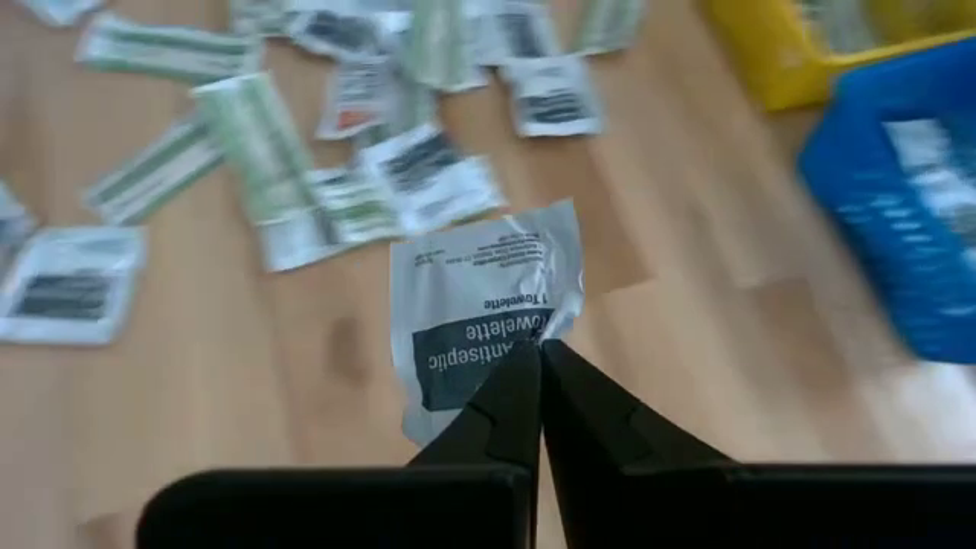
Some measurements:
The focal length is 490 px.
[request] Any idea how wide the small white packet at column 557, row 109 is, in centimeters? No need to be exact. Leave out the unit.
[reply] 5
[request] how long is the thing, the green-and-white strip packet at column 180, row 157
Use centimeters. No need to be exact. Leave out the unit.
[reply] 6
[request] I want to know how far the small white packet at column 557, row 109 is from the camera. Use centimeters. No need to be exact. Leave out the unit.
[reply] 28
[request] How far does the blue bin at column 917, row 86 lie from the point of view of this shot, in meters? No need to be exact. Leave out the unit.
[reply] 0.26
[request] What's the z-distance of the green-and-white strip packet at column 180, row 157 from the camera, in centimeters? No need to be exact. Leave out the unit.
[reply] 24
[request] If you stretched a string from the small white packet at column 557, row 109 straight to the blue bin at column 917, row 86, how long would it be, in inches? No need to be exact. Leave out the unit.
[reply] 8
